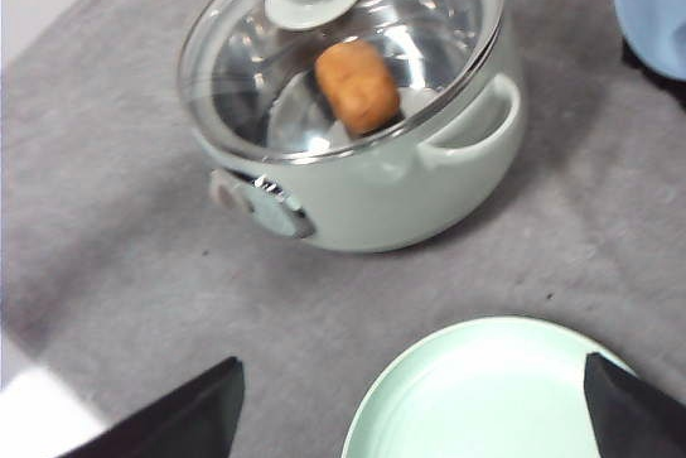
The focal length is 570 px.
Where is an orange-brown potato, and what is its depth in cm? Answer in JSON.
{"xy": [354, 80], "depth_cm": 42.8}
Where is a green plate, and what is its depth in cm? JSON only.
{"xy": [469, 446], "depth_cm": 36.3}
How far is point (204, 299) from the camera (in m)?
0.483
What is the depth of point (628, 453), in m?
0.102
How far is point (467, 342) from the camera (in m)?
0.389
